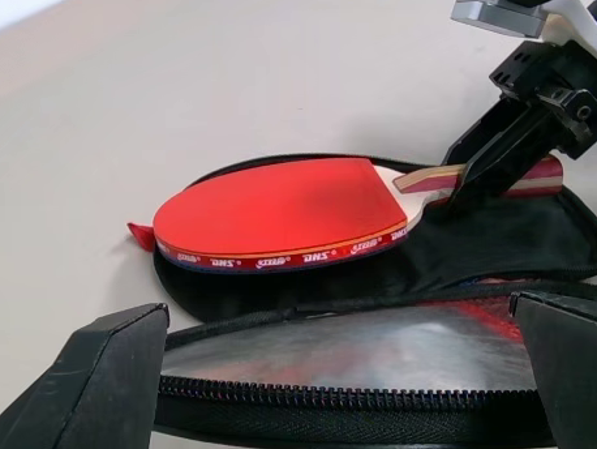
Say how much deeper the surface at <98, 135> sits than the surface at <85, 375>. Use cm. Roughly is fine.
~35 centimeters

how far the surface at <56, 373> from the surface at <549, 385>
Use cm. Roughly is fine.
~8 centimeters

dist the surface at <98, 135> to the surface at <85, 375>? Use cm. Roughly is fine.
~39 centimeters

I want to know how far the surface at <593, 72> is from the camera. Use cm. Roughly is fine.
~26 centimeters

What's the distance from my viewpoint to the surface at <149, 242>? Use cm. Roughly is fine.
~30 centimeters

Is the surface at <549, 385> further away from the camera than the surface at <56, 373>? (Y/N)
Y

